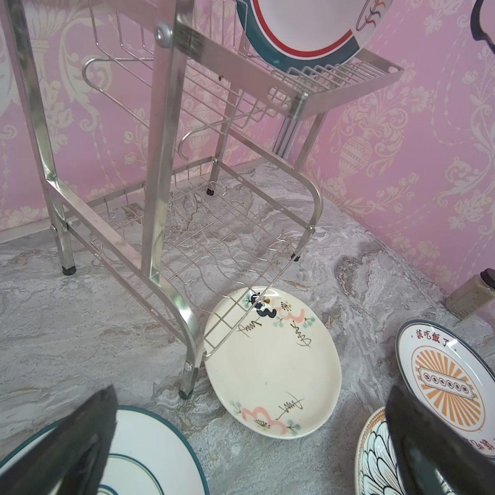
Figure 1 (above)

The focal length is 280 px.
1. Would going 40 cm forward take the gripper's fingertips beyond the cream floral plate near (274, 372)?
Yes
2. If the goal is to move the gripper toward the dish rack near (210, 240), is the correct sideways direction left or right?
Left
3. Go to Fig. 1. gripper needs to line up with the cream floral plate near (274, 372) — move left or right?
Right
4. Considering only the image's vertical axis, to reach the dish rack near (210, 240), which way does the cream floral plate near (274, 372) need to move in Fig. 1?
Up
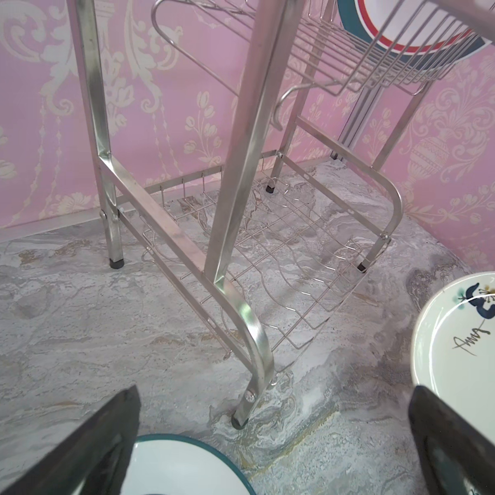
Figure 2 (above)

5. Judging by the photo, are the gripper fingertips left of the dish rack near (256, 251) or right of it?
Right
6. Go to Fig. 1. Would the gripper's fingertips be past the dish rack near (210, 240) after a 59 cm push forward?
Yes
